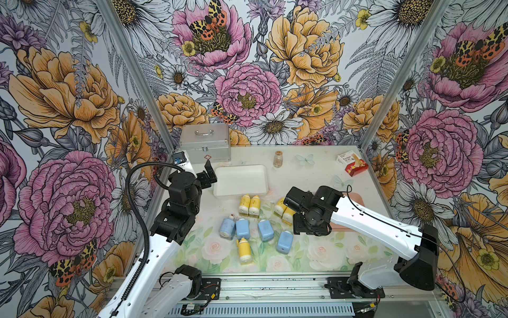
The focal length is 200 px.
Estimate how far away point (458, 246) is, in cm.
68.2
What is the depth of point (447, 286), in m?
0.73
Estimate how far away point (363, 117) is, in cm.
112.5
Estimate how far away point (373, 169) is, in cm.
118.6
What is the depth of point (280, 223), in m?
0.92
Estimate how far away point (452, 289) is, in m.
0.71
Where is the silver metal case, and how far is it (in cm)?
(203, 143), 107.3 cm
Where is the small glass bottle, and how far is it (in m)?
(278, 159), 1.131 m
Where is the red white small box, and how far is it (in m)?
(353, 166), 1.091 m
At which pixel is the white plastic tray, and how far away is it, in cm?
(251, 180), 111.5 cm
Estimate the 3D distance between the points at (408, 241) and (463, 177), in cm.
45.2
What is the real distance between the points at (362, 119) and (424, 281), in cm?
90.0
